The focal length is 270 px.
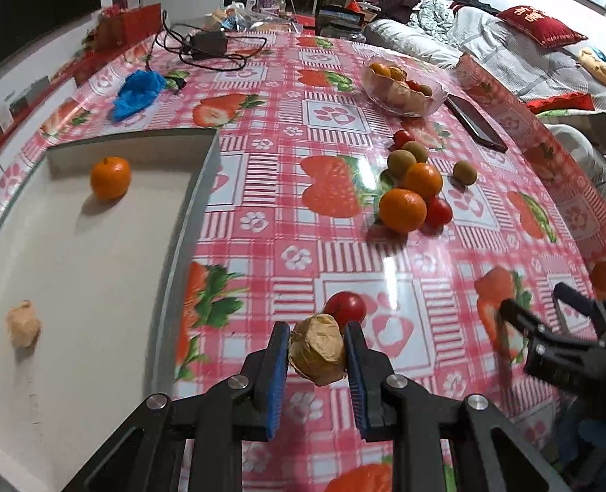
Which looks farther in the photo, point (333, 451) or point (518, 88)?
point (518, 88)

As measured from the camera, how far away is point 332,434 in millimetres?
117

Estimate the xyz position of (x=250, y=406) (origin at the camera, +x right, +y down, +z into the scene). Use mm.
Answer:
(-16, 46, 67)

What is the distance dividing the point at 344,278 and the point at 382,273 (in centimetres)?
2.8

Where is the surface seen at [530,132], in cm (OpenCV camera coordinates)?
(41.9, -22.2, 34.2)

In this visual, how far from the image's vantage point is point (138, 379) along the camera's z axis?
0.385 ft

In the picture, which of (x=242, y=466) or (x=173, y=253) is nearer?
(x=242, y=466)

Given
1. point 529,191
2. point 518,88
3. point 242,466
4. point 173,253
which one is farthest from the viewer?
point 518,88

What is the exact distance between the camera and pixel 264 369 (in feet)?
0.265

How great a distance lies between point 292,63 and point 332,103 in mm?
156

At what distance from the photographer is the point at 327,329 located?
0.104 meters

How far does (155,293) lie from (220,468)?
129 mm

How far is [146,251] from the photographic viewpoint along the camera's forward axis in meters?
0.162

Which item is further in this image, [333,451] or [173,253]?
[173,253]

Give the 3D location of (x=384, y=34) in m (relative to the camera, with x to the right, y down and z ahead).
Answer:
(0.633, -1.745, 1.651)

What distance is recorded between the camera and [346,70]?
39.2cm

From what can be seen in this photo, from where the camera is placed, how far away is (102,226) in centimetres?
16.8

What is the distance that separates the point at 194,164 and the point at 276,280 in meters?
0.125

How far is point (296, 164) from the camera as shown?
0.747 feet

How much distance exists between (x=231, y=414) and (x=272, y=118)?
277 mm

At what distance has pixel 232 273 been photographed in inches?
6.48

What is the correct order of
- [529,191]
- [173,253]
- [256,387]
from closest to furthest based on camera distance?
1. [256,387]
2. [173,253]
3. [529,191]

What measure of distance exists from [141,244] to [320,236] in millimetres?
126
